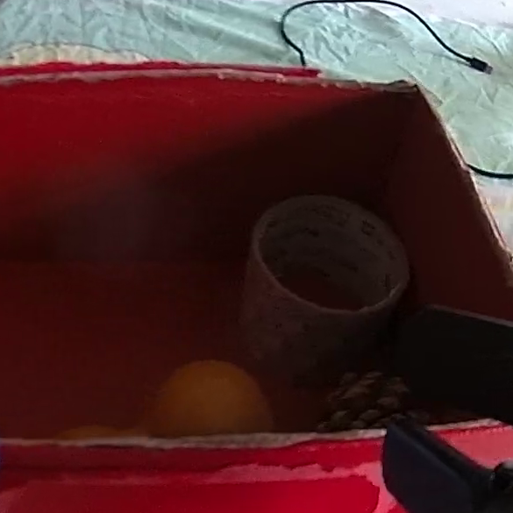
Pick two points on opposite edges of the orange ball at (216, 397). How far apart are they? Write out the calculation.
True span ≈ 4.7 cm
Edges: (151, 400), (264, 395)
Span in the image = √((264 - 151)² + (400 - 395)²) = 113 px
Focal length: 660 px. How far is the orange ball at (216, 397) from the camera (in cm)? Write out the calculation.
Distance from the camera = focal length × true span / span in the image = 660 × 4.7 / 113 = 27.5 cm
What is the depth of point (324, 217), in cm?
35.0
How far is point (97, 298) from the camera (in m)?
0.366
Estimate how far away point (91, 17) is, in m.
0.607
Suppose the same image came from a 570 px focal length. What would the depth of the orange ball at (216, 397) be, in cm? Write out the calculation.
Distance from the camera = focal length × true span / span in the image = 570 × 4.7 / 113 = 23.7 cm
